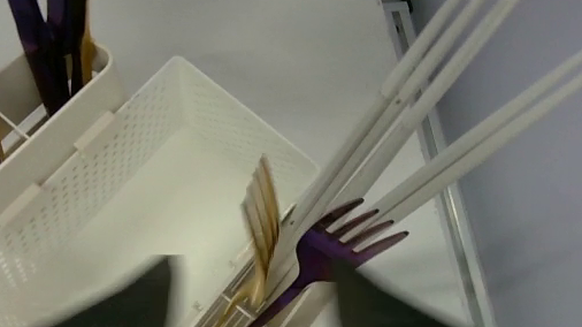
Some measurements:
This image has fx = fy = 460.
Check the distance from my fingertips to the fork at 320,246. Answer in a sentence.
The straight-line distance between the gripper tips and the fork at 320,246 is 0.053 m.
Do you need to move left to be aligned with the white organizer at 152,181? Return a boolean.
True
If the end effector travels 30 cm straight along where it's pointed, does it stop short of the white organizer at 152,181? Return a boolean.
False
